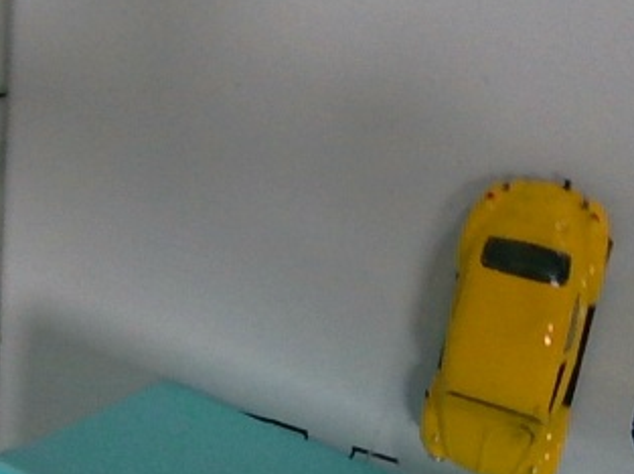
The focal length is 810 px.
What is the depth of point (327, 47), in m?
0.30
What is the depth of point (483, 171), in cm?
27.9
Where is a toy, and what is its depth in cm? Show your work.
Pixel: (519, 331)
Endpoints: (450, 312), (586, 344)
Span in the image = sqrt((586 - 450)^2 + (344 - 312)^2) = 140 px
Actual span ≈ 4.2 cm
Distance from the camera = focal length * actual span / span in the image = 810 * 4.2 / 140 = 24.3 cm
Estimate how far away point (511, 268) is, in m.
0.24
